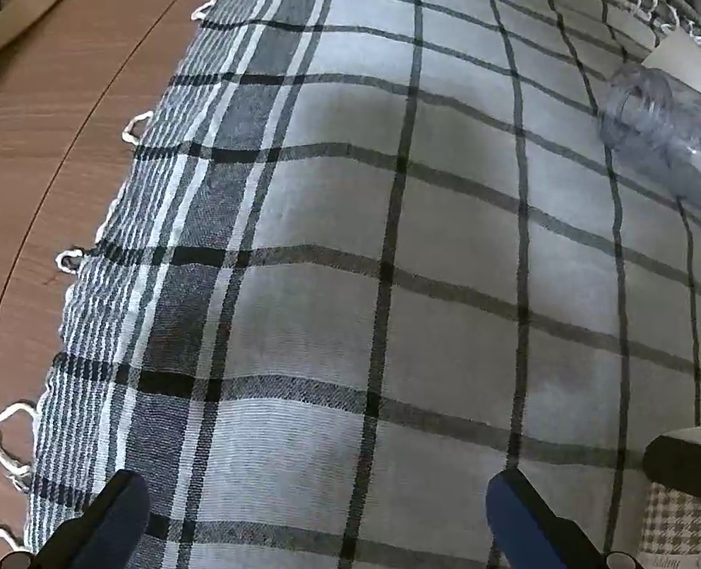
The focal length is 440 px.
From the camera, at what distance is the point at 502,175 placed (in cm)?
19.9

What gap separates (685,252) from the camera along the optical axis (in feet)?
0.67

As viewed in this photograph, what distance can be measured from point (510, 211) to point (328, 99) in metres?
0.10

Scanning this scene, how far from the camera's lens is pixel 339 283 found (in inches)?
6.70

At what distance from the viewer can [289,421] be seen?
14.9 centimetres

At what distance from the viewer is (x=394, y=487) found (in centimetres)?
14.5

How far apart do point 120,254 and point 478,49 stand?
237mm

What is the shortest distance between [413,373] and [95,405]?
0.12 metres

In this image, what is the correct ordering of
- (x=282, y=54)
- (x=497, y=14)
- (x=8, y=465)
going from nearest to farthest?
(x=8, y=465)
(x=282, y=54)
(x=497, y=14)

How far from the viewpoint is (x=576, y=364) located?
16.9 centimetres

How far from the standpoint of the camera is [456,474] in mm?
148

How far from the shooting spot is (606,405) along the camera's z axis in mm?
164

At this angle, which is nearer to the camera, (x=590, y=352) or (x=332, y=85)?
(x=590, y=352)

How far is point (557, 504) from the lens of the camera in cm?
14.7

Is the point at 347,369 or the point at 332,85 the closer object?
the point at 347,369

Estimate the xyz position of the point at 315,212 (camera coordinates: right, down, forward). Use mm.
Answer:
(-14, -30, 180)

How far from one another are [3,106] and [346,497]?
31.4 cm

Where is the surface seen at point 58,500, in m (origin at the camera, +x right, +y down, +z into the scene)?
(-0.116, 0.082, 0.128)

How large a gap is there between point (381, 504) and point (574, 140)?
0.22 metres

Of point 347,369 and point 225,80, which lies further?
point 225,80

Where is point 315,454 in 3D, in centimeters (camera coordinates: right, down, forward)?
(-1.2, 6.0, 14.6)

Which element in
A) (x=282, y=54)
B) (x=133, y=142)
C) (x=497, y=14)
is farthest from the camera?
(x=497, y=14)

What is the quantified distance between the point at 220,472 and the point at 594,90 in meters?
0.32
